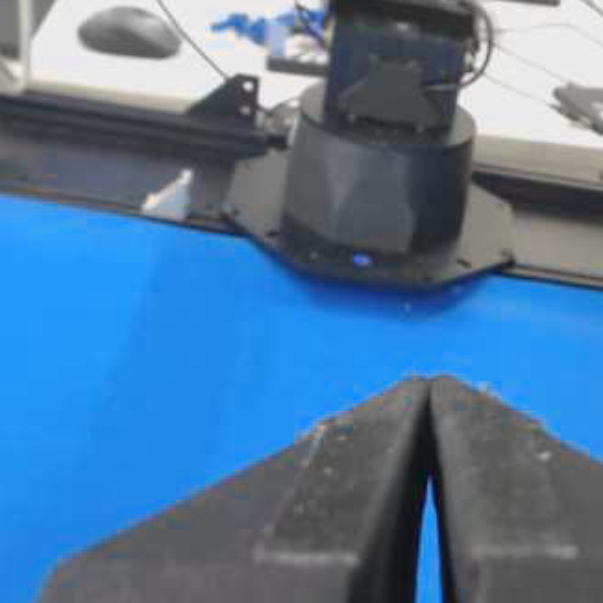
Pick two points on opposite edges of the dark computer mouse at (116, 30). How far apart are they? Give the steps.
Real size ≈ 9.2 cm
Opposite edges: (78, 26), (177, 37)
Apparent size = √((177 − 78)² + (37 − 26)²) = 100 px
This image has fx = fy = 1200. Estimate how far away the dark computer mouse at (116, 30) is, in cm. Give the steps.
Depth = focal length × real size ÷ apparent size = 1200 × 9.2 ÷ 100 = 110.4 cm
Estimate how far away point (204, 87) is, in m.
1.084
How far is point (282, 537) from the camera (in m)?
0.095
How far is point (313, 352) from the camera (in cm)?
69.8
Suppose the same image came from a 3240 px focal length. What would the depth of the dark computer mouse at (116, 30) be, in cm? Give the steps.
Depth = focal length × real size ÷ apparent size = 3240 × 9.2 ÷ 100 = 298.1 cm
